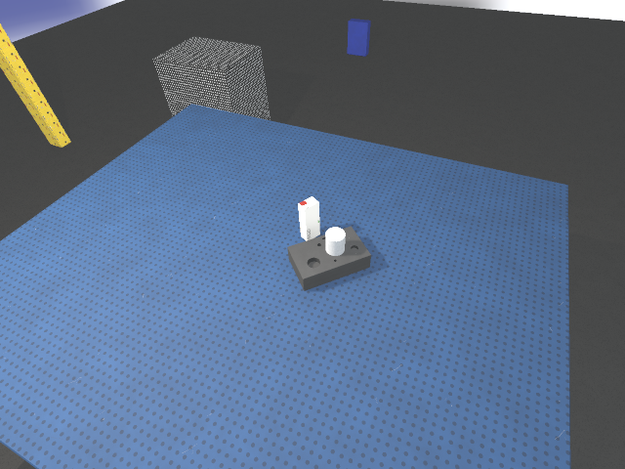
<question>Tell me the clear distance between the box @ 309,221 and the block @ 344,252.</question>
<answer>About 2.9 cm</answer>
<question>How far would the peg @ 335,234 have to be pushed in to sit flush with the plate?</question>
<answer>About 4.3 cm</answer>
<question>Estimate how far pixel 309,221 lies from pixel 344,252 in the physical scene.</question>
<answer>About 10.3 cm</answer>
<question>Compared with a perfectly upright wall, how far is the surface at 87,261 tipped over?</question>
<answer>About 90°</answer>
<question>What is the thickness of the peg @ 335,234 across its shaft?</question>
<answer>About 3.9 cm</answer>
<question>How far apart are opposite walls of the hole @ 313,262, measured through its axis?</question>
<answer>About 2.6 cm</answer>
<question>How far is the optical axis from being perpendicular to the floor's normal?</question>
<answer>About 47°</answer>
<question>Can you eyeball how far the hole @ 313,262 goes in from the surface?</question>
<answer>About 1.2 cm</answer>
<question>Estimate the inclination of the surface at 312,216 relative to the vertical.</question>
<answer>About 0°</answer>
